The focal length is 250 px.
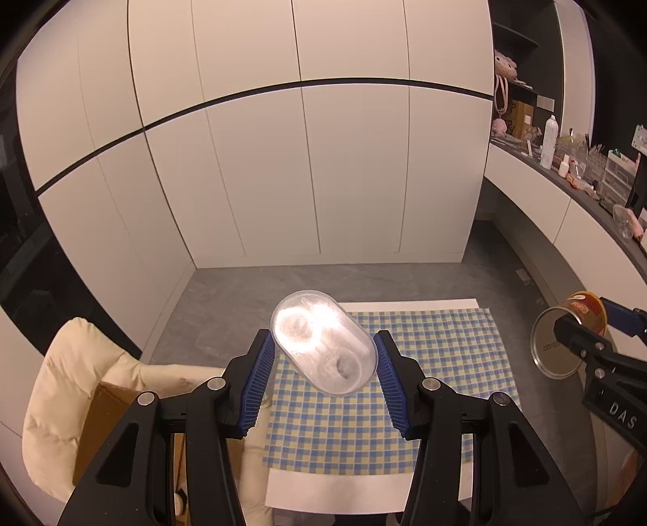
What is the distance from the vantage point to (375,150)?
1.04 m

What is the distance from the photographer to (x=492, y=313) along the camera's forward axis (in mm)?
1142

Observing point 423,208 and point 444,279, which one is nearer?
point 423,208

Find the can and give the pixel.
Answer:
(551, 357)

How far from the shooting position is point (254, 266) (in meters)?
1.58

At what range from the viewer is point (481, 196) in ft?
5.57

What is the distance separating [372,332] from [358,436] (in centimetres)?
27.4

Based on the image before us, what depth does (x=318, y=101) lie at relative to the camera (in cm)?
90.3

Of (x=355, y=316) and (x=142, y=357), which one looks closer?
(x=355, y=316)

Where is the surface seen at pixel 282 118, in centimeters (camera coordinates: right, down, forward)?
(-17.9, -71.1, 96.3)

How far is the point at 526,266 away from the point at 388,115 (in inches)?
55.89

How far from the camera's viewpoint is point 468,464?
1.119ft

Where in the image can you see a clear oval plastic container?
(324, 347)

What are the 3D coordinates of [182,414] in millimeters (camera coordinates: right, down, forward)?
(-44, 43, 60)

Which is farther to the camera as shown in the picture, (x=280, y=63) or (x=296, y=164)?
(x=296, y=164)

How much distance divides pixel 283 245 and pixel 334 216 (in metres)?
0.36

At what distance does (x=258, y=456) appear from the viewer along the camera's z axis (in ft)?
1.48

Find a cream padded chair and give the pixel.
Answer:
(69, 389)

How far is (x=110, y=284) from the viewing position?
0.86 metres

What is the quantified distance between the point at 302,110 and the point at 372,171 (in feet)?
1.45
